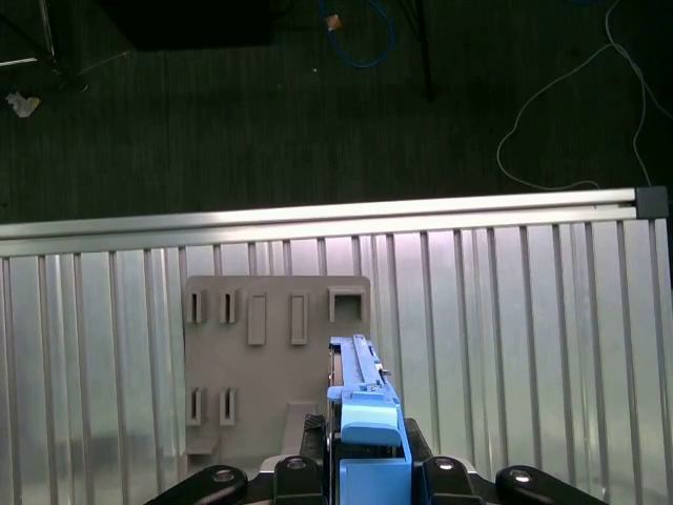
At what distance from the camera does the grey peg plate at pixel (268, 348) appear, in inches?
approx. 18.3 inches
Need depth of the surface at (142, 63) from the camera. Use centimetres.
approx. 128.5 centimetres
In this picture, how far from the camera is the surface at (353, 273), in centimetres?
approx. 48.0 centimetres
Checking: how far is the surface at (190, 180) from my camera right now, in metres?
approx. 1.288 metres
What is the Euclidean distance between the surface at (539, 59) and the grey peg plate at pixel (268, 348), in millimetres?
approx. 1382 millimetres
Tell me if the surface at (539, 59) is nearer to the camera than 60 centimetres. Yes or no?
no
